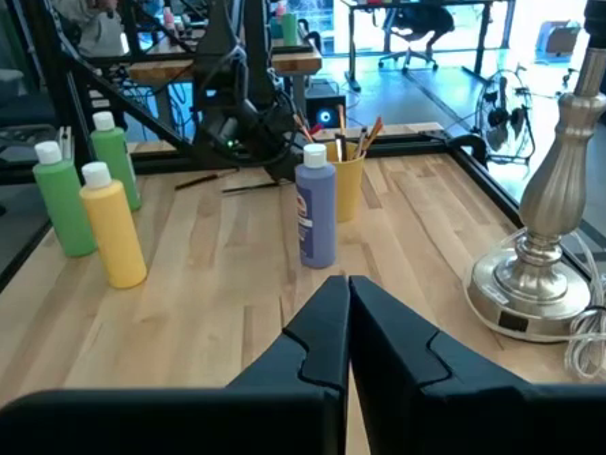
Query: Which is closest to the camera between the point at <520, 14> and the point at <405, 240>?
Result: The point at <405, 240>
Query: Between the point at <59, 131> and the point at <571, 184>, how far is it?
Result: 82.1 cm
Query: Distance of the point at <119, 222> from the lens?
Result: 53.0 cm
Query: How far do you reckon the point at <520, 14> is from the point at <119, 222>?
Result: 466.1 cm
Query: Between the point at <571, 184> and the point at <59, 131>, what's closest to the camera?
Result: The point at <571, 184>
Query: Depth estimate for the point at <169, 60>, please.
Result: 165.5 cm
Query: What's the z-distance of the point at <151, 294> from the camera?
Result: 56.2 cm
